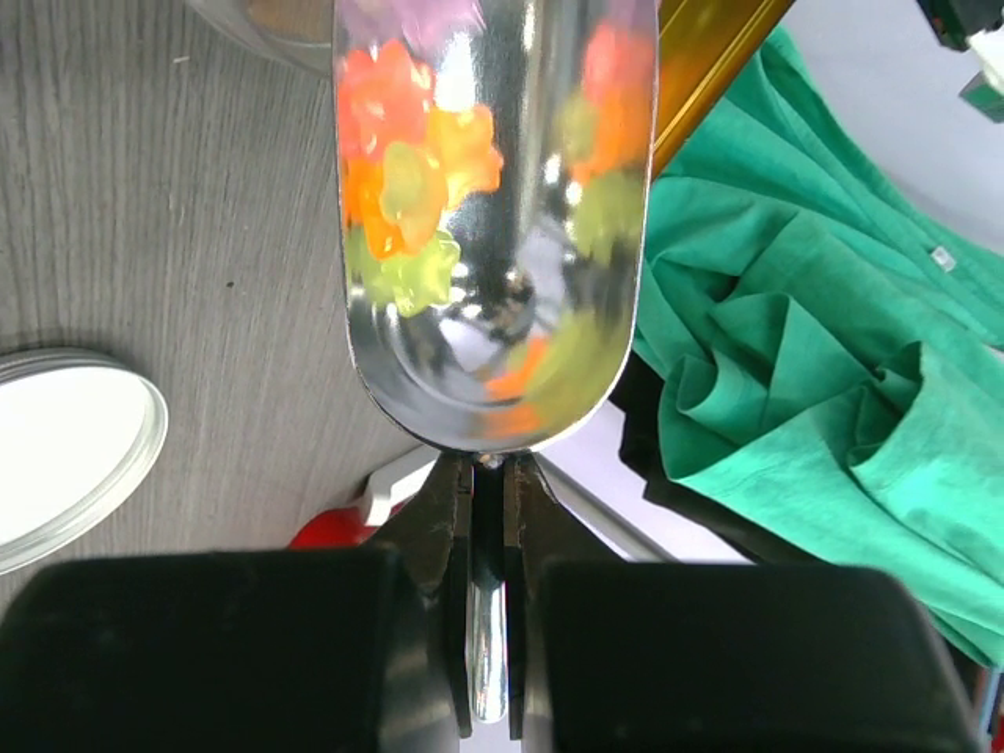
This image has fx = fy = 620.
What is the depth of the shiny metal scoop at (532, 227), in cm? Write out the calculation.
True size ≈ 5.1 cm
Edges: (342, 227), (642, 227)
Size in pixels = 642 − 342 = 300 px
Depth = focal length × true size / size in pixels = 620 × 5.1 / 300 = 10.5 cm
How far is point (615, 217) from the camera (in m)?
0.104
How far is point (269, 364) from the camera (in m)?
0.265
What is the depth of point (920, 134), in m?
0.494
